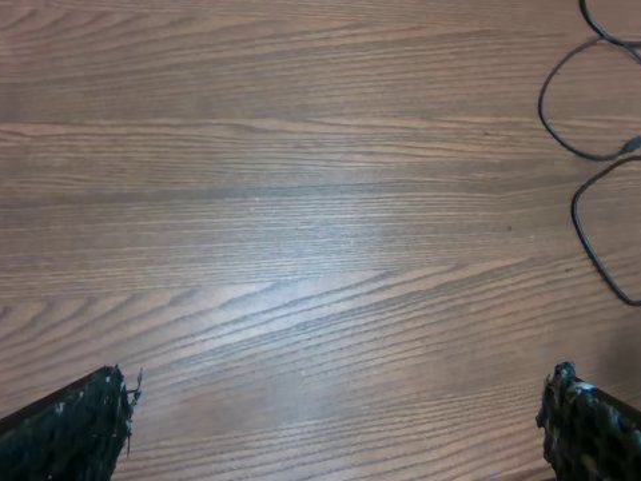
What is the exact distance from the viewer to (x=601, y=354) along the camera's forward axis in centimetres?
42.3

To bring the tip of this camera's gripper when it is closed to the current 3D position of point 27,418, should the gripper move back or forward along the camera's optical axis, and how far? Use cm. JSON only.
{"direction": "back", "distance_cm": 2.3}

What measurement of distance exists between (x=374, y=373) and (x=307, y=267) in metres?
0.112

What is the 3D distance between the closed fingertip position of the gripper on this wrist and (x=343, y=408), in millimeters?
299

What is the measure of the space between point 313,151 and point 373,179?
6.6 centimetres

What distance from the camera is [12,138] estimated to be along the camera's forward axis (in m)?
0.389

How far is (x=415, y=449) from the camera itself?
0.373 metres

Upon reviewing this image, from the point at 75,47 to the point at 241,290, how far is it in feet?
0.926

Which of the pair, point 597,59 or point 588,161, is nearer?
point 588,161

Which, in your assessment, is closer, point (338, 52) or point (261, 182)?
point (261, 182)

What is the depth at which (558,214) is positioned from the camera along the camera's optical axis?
45.8cm

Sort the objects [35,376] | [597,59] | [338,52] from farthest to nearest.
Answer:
[597,59], [338,52], [35,376]

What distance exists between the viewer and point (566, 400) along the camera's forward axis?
87mm

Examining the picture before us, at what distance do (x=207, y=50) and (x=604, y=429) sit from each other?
463 mm

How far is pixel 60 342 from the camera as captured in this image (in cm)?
35.3

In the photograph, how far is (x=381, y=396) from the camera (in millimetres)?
380

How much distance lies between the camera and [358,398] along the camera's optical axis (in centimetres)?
37.7

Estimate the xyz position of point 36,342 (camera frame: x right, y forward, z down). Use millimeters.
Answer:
(-223, 351, 81)

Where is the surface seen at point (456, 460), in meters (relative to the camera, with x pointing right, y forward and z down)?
(0.120, 0.375, 0.194)

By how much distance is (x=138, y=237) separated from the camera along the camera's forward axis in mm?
384

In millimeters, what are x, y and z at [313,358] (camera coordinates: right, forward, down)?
(-6, 380, 103)

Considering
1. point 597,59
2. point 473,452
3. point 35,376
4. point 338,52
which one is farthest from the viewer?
point 597,59

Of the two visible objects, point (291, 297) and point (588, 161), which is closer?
point (291, 297)

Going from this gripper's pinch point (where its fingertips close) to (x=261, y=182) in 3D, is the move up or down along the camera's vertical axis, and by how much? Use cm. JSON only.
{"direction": "up", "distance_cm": 8.9}

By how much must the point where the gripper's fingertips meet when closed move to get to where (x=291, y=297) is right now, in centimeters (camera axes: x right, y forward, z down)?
(-2.9, 29.6, 1.7)

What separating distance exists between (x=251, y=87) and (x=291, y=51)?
0.206ft

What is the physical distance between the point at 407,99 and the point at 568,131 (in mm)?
198
